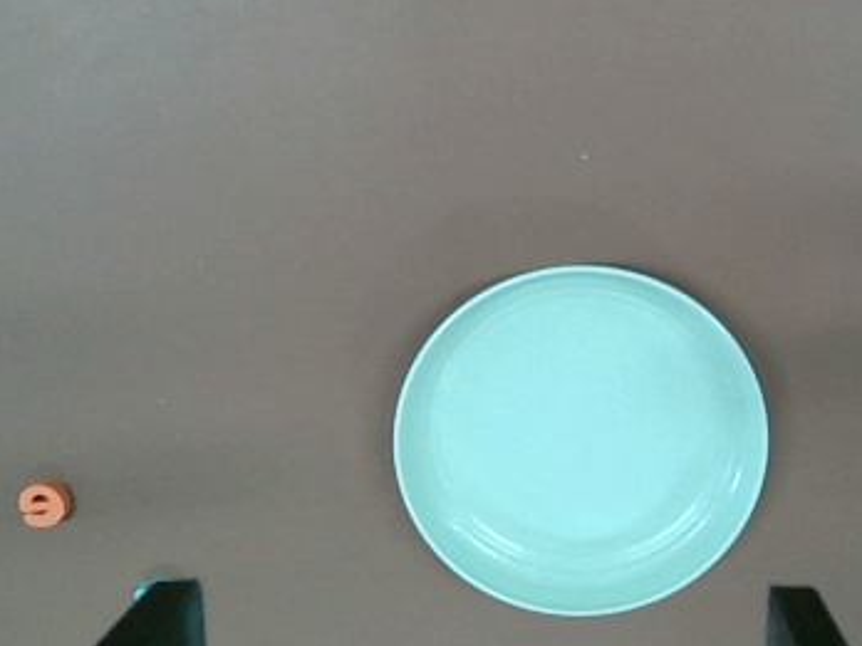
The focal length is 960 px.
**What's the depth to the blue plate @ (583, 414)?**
0.525 m.

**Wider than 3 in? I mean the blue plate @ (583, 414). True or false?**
True.

